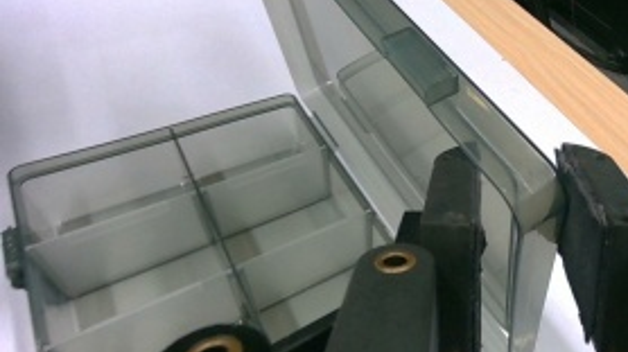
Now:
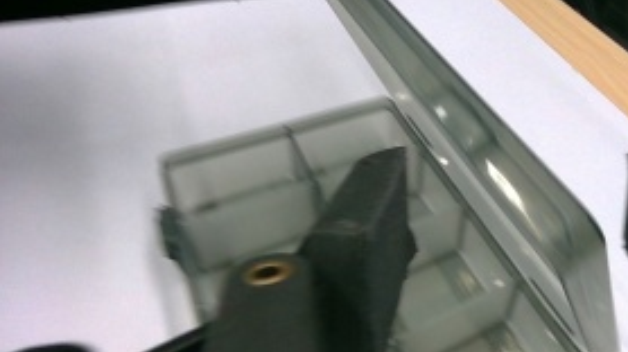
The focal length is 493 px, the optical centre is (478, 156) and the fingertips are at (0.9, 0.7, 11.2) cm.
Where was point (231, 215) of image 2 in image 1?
[101, 232]
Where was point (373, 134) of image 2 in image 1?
[274, 135]
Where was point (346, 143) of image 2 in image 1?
[241, 146]
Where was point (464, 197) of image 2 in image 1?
[367, 200]
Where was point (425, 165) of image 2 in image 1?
[331, 167]
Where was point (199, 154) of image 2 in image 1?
[62, 165]
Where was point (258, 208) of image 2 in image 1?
[135, 223]
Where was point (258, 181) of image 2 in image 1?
[139, 192]
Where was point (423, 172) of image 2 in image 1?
[330, 174]
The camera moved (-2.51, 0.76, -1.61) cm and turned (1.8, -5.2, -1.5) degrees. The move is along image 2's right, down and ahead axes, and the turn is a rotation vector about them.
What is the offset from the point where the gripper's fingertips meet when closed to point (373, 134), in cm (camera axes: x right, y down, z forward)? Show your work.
Match in image 1: (274, 135)
Lens distortion: small
With the camera's turn undone = (274, 135) rotated by (-1.8, 5.2, 1.5) degrees = (325, 146)
Shift in x = 325 - 373 = -48 px
Pixels from centre = 325 - 478 = -153 px
Depth = (focal length * move right - pixels from centre * move ahead) / shift = (493 * (-2.51) - (-153) * (-1.61)) / (-48) = (-1237.43 - 246.33) / (-48) = -1483.76 / (-48) = 30.9 cm
Right of the camera = (x - centre x) * depth / focal length = (373 - 478) * 30.9 / 493 = -6.6 cm
Down from the camera = (y - centre y) * depth / focal length = (134 - 156) * 30.9 / 493 = -1.4 cm
From the fingertips = (right, down, depth) - fingertips = (-6.6, -1.4, 30.9) - (0.9, 0.7, 11.2) = (-7.5, -2.1, 19.7) cm
Between the fingers? no
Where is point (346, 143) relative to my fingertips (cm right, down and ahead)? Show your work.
Match in image 1: (241, 146)
Lens distortion: small
With the camera's turn undone = (241, 146) rotated by (-1.8, 5.2, 1.5) degrees = (294, 156)
Shift in x = 294 - 346 = -52 px
Pixels from centre = 294 - 478 = -184 px
Depth = (focal length * move right - pixels from centre * move ahead) / shift = (493 * (-2.51) - (-184) * (-1.61)) / (-52) = (-1237.43 - 296.24) / (-52) = -1533.67 / (-52) = 29.5 cm
Right of the camera = (x - centre x) * depth / focal length = (346 - 478) * 29.5 / 493 = -7.9 cm
Down from the camera = (y - centre y) * depth / focal length = (143 - 156) * 29.5 / 493 = -0.8 cm
From the fingertips = (right, down, depth) - fingertips = (-7.9, -0.8, 29.5) - (0.9, 0.7, 11.2) = (-8.8, -1.5, 18.3) cm
Between the fingers? no
